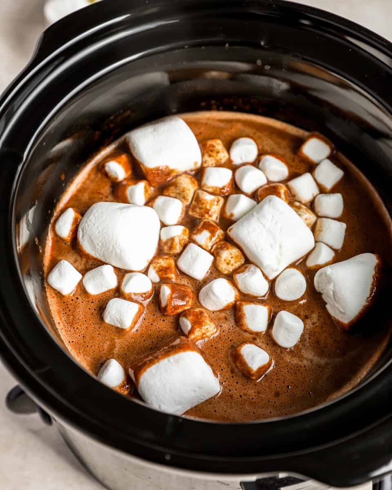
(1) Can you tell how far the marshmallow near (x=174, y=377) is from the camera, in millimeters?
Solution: Roughly 348 mm.
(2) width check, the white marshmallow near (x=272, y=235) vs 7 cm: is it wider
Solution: No.
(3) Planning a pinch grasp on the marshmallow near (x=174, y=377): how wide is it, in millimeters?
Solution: Roughly 30 mm.
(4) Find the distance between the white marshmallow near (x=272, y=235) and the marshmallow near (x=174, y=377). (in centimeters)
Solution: Roughly 7.9 cm.
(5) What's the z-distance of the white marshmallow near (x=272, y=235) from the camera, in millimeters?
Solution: Roughly 382 mm.
